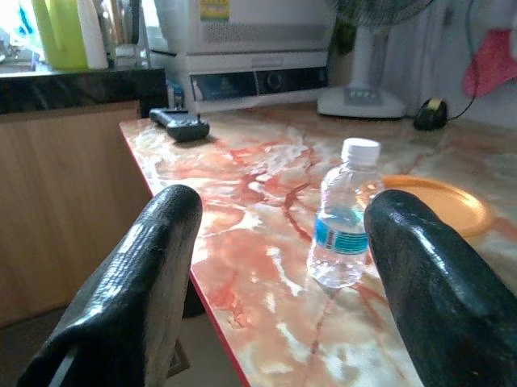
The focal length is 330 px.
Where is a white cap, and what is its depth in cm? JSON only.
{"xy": [359, 151], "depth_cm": 25.5}
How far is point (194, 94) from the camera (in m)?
0.994
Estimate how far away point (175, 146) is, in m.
0.644
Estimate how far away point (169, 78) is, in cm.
108.5
